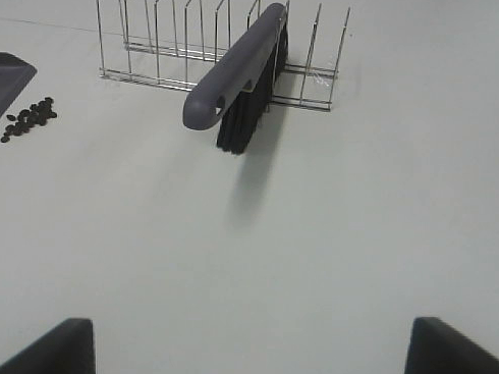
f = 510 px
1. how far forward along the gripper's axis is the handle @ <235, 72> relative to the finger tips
14.3 in
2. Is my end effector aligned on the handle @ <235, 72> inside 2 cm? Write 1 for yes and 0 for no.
0
